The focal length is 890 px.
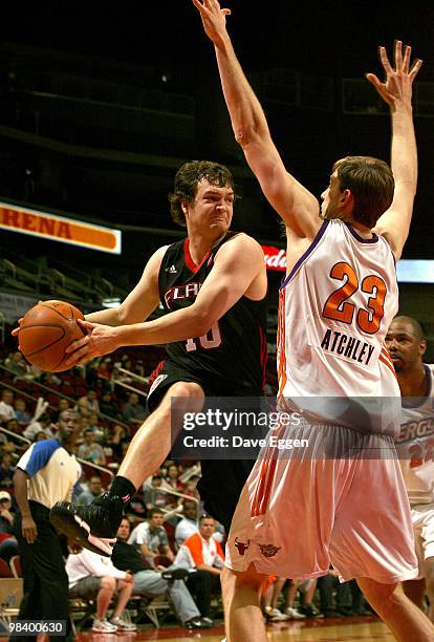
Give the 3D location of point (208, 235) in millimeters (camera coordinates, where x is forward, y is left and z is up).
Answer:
(4383, 44, 420)

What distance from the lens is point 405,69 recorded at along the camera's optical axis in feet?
14.0

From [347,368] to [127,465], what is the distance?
115 cm

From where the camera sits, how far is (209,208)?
438cm

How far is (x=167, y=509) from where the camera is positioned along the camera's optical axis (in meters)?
12.5

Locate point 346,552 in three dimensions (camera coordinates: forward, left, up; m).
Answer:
(3.23, -0.47, -0.84)

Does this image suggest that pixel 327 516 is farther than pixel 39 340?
No

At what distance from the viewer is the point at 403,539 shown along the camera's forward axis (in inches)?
128

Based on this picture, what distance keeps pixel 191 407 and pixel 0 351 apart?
1314cm

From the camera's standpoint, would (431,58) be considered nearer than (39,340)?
No

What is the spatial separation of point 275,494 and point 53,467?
4531 mm

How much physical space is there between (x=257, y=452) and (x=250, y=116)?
1.66 metres

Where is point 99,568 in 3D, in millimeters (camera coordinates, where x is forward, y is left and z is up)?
(9336, 1236, -2588)

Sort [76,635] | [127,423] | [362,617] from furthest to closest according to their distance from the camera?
[127,423] → [362,617] → [76,635]

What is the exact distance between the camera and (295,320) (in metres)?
3.32

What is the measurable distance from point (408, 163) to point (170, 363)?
146 centimetres

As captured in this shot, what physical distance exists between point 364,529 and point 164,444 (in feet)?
3.71

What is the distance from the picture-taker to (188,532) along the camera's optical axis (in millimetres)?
10984

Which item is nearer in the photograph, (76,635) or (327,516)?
(327,516)

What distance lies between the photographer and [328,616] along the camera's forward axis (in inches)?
479

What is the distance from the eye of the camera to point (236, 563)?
3.29 m

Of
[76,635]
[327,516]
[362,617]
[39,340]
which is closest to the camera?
[327,516]

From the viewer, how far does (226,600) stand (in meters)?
3.29
